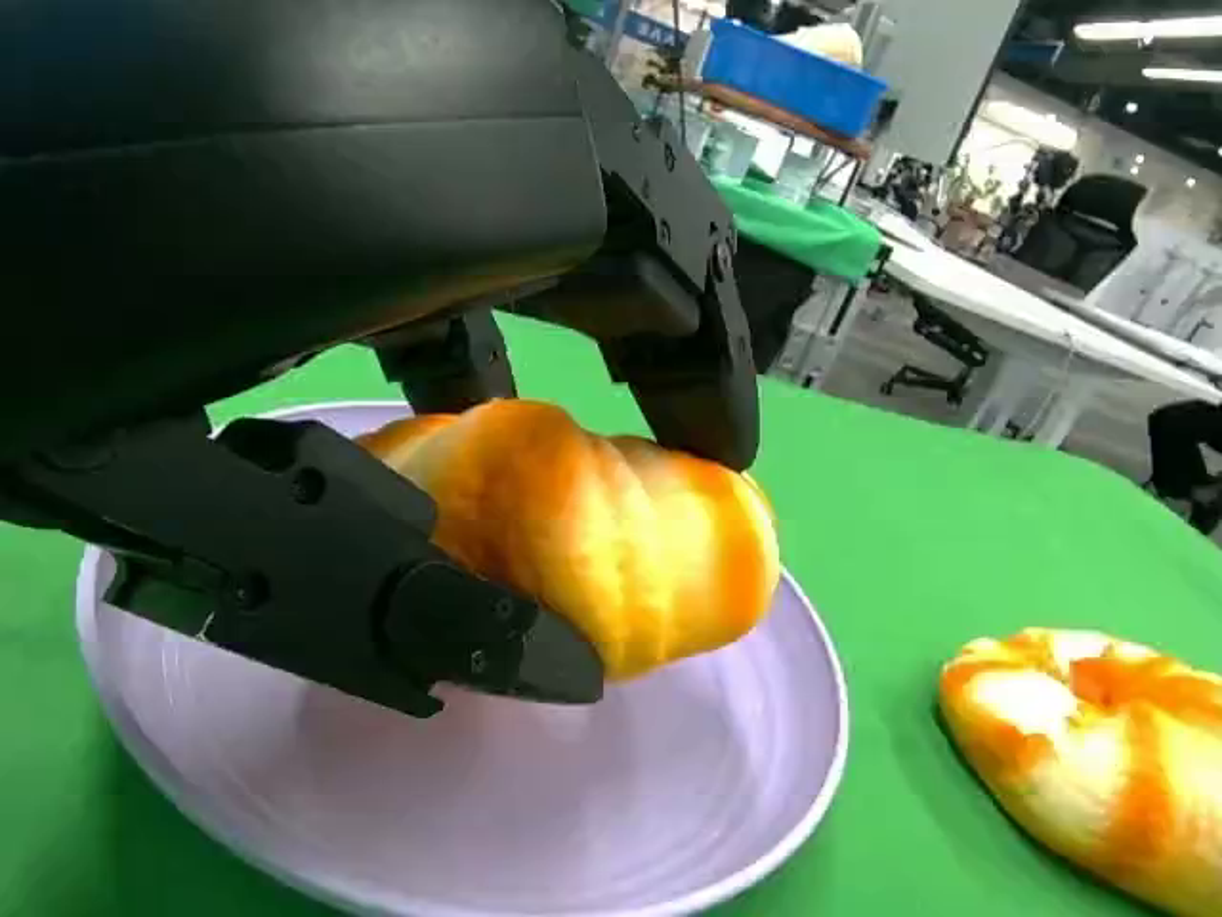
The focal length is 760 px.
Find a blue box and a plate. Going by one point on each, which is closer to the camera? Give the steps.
Blue box: at (821, 90), depth ≈ 95.3 cm
Plate: at (646, 803), depth ≈ 18.0 cm
Depths: 18.0 < 95.3
Closer: plate
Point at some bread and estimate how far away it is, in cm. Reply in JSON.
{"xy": [1089, 730], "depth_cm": 22.4}
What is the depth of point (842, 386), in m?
3.376
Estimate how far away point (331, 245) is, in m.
0.062
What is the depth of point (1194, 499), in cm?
279.5
